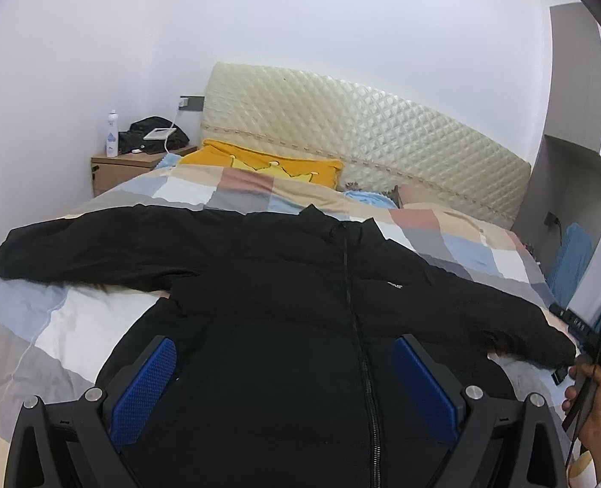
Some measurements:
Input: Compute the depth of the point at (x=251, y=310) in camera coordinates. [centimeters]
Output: Around 35.4 cm.
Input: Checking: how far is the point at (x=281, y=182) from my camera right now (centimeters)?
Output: Around 87.6 cm.
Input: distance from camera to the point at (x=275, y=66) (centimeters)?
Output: Around 108.0 cm.
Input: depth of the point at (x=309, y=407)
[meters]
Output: Around 0.229 m.
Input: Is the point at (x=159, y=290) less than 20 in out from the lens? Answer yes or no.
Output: Yes.
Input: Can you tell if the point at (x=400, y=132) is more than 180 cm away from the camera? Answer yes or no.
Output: No.
